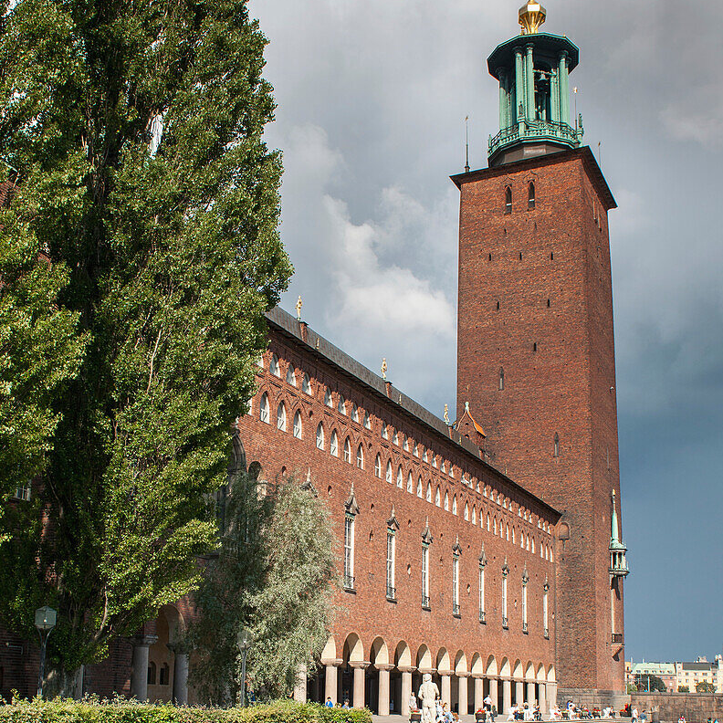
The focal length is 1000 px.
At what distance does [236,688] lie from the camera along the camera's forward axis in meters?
20.0

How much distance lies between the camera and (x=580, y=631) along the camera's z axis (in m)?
53.3

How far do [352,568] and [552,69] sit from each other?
37.8 m

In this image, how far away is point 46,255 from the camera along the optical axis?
1570 centimetres

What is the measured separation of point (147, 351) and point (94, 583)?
11.9ft

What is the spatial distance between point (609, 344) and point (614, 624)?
1593 cm

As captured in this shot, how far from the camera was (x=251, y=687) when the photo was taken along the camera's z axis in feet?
65.7

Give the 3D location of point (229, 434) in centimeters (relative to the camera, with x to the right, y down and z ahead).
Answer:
(-218, 121, 1650)

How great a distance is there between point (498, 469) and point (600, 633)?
34.5 ft

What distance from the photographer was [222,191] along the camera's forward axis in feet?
56.2

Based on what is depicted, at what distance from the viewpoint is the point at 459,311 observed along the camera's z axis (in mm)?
57416

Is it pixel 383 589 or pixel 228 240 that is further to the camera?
pixel 383 589

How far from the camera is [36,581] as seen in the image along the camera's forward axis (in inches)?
576

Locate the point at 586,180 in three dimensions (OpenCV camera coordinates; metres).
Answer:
(12.35, -9.96, 55.90)

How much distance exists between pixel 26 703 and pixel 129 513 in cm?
303

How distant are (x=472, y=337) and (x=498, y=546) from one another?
14.1 metres

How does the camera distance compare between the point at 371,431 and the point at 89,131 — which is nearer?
the point at 89,131

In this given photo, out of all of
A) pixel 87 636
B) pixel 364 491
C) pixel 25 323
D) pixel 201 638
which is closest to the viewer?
pixel 25 323

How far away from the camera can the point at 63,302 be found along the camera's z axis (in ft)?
50.4

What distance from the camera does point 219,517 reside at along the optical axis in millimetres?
22832

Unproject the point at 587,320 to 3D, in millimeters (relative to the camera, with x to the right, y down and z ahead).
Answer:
(11939, -2144, 53741)

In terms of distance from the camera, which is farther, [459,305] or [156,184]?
[459,305]

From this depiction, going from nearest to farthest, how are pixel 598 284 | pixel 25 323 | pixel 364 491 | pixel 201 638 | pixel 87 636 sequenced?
pixel 25 323
pixel 87 636
pixel 201 638
pixel 364 491
pixel 598 284
